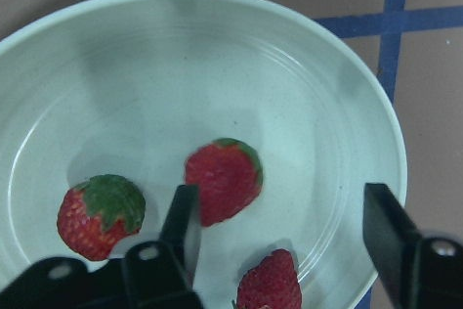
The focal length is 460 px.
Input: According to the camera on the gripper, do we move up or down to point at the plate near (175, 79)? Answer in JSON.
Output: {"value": "up"}
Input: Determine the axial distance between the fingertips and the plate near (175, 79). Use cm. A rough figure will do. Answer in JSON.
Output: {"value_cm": 3}
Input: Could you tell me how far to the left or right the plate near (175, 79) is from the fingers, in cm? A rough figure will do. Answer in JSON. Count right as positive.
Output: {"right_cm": -4}
